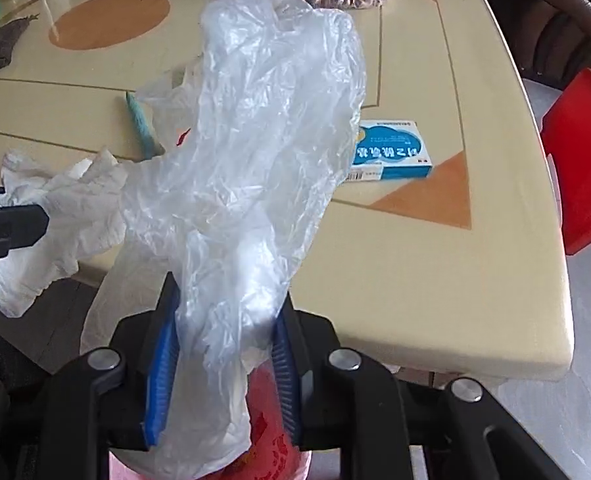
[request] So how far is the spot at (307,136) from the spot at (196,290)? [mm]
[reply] 52 mm
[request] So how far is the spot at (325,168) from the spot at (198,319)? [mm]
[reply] 56 mm
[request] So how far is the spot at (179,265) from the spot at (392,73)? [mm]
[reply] 441 mm
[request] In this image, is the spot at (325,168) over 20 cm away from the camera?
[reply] no
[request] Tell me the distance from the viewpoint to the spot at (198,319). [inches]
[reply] 3.8 in
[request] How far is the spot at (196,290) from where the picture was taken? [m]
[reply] 0.098 m
